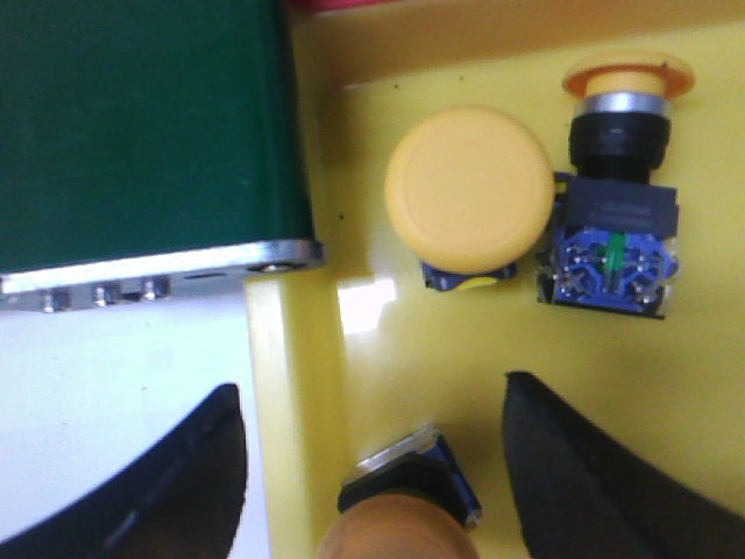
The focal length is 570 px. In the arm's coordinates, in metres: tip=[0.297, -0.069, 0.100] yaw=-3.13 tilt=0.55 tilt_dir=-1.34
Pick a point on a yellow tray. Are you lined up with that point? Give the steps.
Yellow tray: pixel (366, 355)
Where the gripper would land: (411, 399)
Error right in the picture ≈ -0.015 m
Error up in the picture ≈ 0.015 m
Picture right, in the arm's axes = (cos(yaw), sin(yaw)) = (cos(-3.13), sin(-3.13)) = (-1.000, -0.012)
Picture up, in the arm's axes = (-sin(yaw), cos(yaw)) = (0.012, -1.000)
Move = error right * picture right + error up * picture up = -0.015 * (-1.000, -0.012) + 0.015 * (0.012, -1.000) = (0.015, -0.015) m
New position = tip + move = (0.297, -0.069) + (0.015, -0.015) = (0.312, -0.084) m
Distance to move = sqrt(0.015^2 + (-0.015)^2) = 0.021 m
Lined up (within 0.02 m)? 0.021 >= 0.02, so no
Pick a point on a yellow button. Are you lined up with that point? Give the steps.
Yellow button: pixel (469, 181)
Where the gripper would land: (411, 399)
Error right in the picture ≈ 0.022 m
Error up in the picture ≈ 0.051 m
Picture right, in the arm's axes = (cos(yaw), sin(yaw)) = (cos(-3.13), sin(-3.13)) = (-1.000, -0.012)
Picture up, in the arm's axes = (-sin(yaw), cos(yaw)) = (0.012, -1.000)
Move = error right * picture right + error up * picture up = 0.022 * (-1.000, -0.012) + 0.051 * (0.012, -1.000) = (-0.021, -0.051) m
New position = tip + move = (0.297, -0.069) + (-0.021, -0.051) = (0.276, -0.120) m
Distance to move = sqrt((-0.021)^2 + (-0.051)^2) = 0.055 m
Lined up (within 0.02 m)? 0.055 >= 0.02, so no
